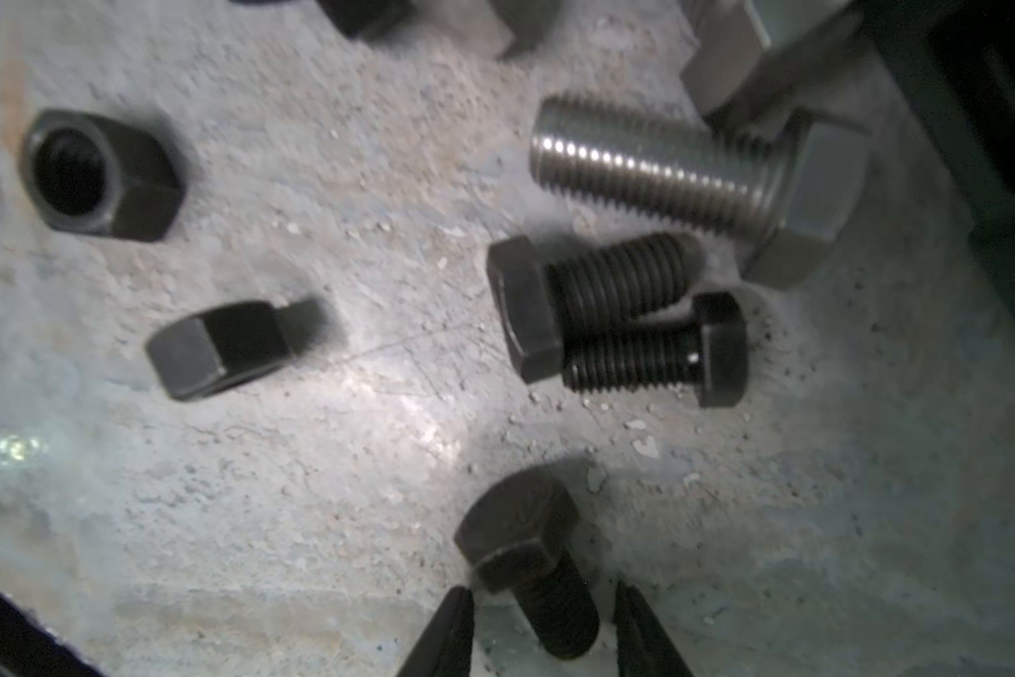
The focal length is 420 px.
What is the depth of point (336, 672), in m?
0.10
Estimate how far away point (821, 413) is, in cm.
8.7
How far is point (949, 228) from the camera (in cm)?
8.0
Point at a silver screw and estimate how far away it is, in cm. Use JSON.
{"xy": [689, 182], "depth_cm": 6.8}
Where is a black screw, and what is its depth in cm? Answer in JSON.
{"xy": [527, 558], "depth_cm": 7.4}
